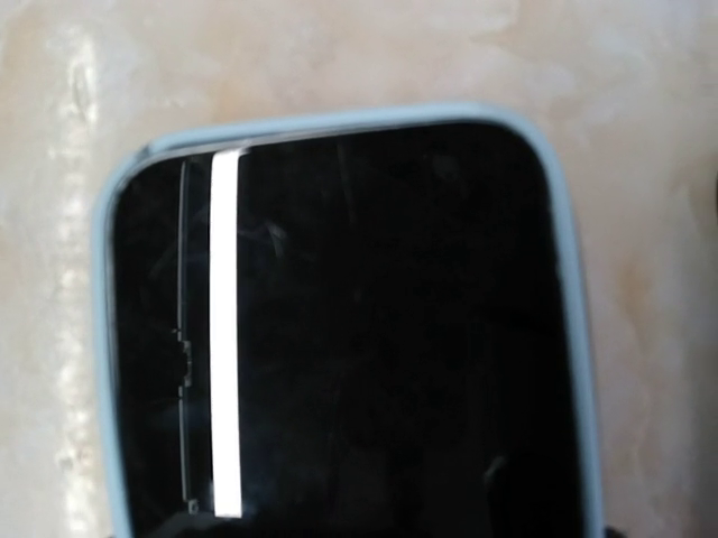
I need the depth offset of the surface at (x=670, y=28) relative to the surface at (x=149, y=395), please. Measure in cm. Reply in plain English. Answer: Around 3.0 centimetres, I think.
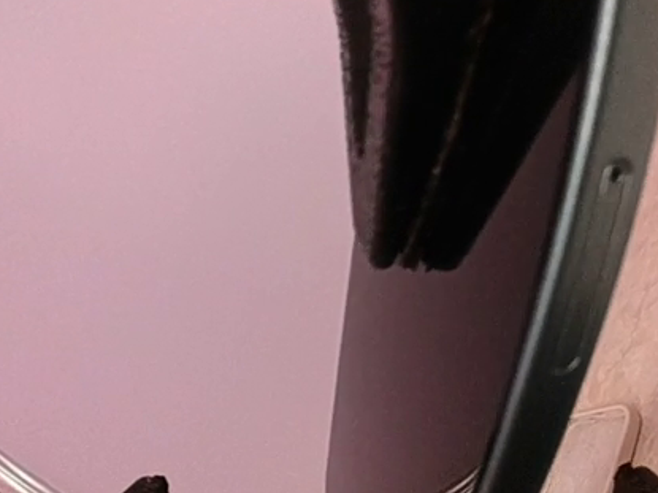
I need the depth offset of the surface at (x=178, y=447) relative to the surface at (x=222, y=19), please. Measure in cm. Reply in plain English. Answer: Around 9.0 centimetres, I think.
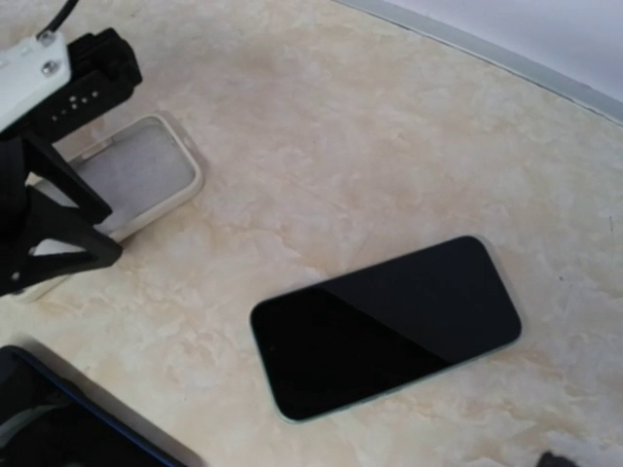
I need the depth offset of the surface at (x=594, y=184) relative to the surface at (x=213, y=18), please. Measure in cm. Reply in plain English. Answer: Around -8.3 centimetres, I think.
